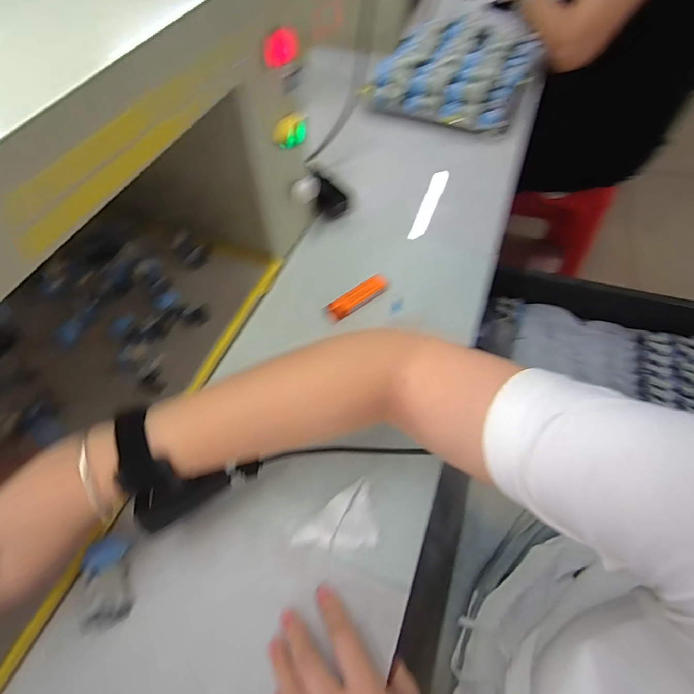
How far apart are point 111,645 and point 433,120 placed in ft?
2.506

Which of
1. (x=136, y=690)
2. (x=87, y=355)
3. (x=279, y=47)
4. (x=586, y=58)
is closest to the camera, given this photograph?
(x=136, y=690)

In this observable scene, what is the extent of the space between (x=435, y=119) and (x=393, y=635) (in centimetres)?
69.6

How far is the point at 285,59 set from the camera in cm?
37.4

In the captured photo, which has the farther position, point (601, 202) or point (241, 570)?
point (601, 202)

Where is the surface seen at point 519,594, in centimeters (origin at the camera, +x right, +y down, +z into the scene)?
(18.4, 26.4, 43.3)

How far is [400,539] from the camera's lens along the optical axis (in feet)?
1.120

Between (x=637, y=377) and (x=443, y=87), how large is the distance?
26.38 inches

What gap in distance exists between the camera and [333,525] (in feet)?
1.136

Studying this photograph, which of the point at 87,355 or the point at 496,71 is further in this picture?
the point at 496,71

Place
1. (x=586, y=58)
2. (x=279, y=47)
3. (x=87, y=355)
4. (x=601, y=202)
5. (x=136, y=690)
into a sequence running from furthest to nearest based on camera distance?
(x=601, y=202) → (x=586, y=58) → (x=87, y=355) → (x=279, y=47) → (x=136, y=690)

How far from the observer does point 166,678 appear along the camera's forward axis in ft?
1.003

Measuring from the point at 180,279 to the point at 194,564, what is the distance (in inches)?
12.21

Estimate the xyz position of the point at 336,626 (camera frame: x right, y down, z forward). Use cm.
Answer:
(-0.8, 20.4, 29.6)

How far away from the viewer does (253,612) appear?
12.93 inches

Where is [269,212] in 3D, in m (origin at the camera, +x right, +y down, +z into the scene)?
(-0.088, -0.153, 0.462)

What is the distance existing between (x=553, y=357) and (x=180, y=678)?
32.18 inches

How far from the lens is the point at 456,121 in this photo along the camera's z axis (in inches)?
25.56

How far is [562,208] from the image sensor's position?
110.8cm

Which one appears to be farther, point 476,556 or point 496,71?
point 496,71

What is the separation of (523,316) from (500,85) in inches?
17.61

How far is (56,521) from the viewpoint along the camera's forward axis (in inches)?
10.28

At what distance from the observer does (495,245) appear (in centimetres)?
52.7
